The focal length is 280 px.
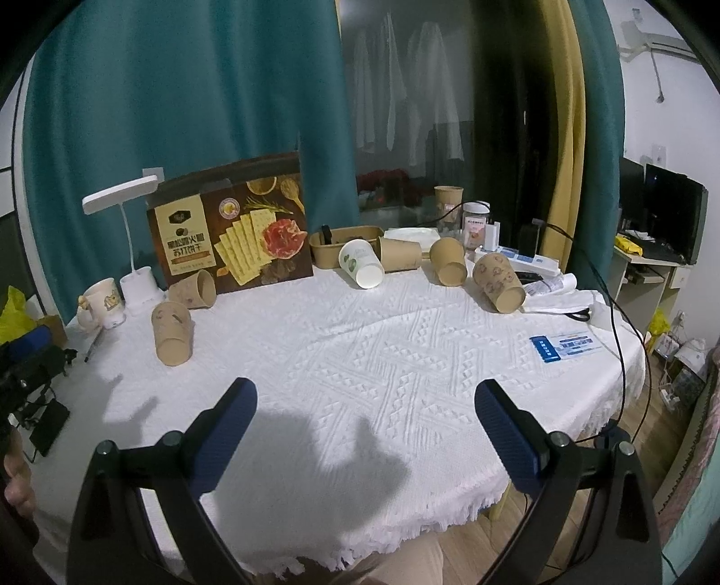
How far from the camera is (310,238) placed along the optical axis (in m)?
0.626

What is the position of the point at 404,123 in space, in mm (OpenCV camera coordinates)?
(173, -754, 992)

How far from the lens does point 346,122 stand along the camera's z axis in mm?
498

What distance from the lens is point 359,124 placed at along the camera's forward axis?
0.873 metres

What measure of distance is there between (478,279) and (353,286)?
8.92 inches

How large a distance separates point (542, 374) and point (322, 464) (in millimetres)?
271

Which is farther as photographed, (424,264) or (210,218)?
(424,264)

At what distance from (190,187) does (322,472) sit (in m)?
0.511

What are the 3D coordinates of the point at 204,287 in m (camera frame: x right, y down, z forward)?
(-0.317, -0.026, 0.484)

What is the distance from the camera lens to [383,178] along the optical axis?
1021 millimetres

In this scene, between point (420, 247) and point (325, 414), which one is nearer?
point (325, 414)

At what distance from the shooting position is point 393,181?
1053mm

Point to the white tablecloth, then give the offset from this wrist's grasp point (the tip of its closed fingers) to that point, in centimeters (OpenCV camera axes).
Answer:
(383, 324), offset (2.6, -0.2, 27.2)

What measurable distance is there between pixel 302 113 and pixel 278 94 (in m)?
0.078

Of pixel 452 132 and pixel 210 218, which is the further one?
pixel 452 132

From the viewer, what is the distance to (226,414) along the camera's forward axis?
81 mm

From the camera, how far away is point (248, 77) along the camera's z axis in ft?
1.402

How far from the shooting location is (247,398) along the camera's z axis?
9.9 cm
